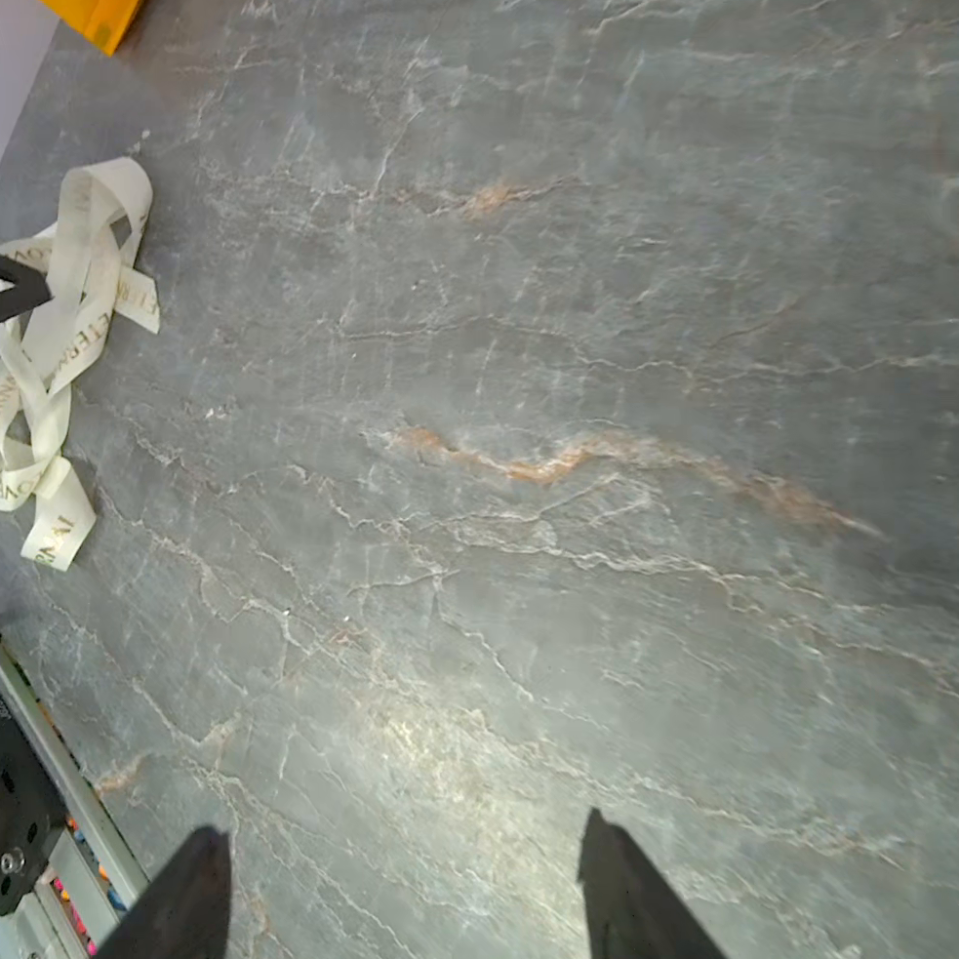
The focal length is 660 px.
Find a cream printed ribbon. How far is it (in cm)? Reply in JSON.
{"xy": [54, 341], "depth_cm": 40.2}
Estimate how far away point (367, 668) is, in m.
0.28
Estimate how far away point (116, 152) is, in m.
0.43
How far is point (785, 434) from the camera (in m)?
0.21
